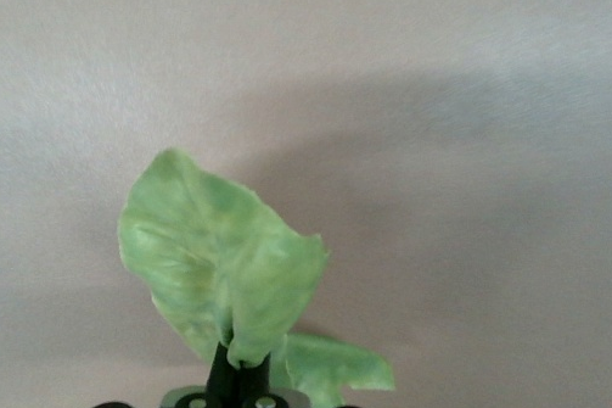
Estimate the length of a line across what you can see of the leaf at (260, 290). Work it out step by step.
True size: about 4.4 cm
Edge pixels: (224, 345), (298, 233)
Size in the image = sqrt((298 - 224)^2 + (345 - 233)^2) = 134 px
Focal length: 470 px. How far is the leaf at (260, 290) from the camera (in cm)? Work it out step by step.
Depth = focal length * true size / size in the image = 470 * 4.4 / 134 = 15.4 cm
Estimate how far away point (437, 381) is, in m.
0.239
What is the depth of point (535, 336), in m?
0.235
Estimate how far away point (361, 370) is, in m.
0.226
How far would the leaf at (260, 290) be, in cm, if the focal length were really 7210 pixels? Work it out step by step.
Depth = focal length * true size / size in the image = 7210 * 4.4 / 134 = 236.7 cm
